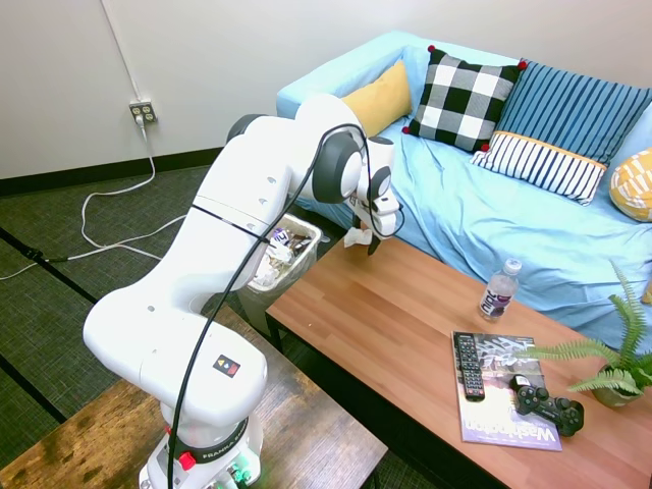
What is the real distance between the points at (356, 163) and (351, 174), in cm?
1.8
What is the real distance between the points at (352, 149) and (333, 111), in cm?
10.8
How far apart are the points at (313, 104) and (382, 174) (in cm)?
34.2
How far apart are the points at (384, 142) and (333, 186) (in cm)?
47.7
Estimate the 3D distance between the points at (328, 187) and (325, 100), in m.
0.175
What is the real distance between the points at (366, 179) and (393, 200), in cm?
15.4
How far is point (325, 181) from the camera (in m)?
0.556
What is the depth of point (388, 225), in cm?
106.0
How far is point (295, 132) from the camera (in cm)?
57.3
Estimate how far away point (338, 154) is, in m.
0.550
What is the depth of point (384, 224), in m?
1.052
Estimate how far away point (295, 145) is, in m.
0.564
